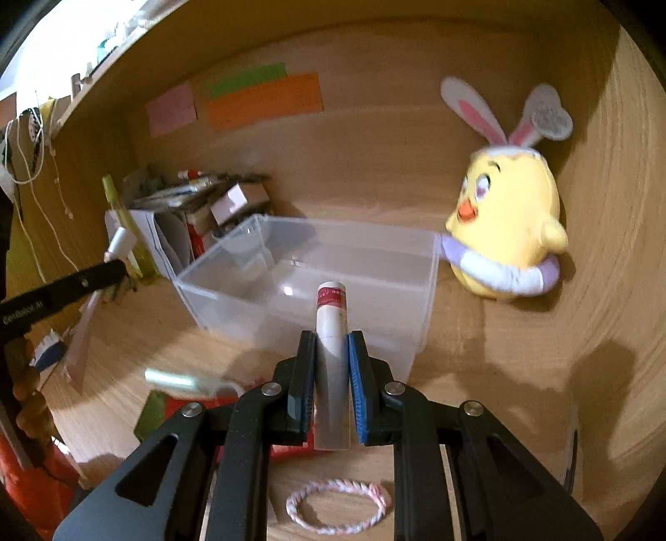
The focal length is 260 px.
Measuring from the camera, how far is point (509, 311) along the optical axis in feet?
0.82

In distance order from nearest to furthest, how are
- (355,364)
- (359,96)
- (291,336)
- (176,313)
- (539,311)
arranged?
(355,364) < (291,336) < (539,311) < (359,96) < (176,313)

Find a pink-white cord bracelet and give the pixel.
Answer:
(339,505)

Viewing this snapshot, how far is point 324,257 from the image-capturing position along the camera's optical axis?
357 millimetres

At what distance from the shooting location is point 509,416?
0.520 feet

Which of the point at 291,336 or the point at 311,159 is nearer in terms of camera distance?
the point at 291,336

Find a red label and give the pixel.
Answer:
[331,297]

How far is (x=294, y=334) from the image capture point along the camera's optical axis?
0.21 m

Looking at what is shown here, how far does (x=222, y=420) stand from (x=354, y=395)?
4.6 centimetres

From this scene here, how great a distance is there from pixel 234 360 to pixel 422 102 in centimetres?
39.8

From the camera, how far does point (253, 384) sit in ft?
0.75

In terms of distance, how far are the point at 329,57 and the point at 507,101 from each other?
250 millimetres

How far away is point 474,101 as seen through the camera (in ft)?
0.73

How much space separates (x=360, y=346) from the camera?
107mm

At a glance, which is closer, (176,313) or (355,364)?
(355,364)

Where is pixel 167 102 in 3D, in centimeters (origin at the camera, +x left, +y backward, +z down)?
(32.0, -34.9, -34.6)

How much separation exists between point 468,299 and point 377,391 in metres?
0.25

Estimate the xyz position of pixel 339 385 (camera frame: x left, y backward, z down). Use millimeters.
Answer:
(-5, -102, 46)

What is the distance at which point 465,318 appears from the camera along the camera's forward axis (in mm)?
259
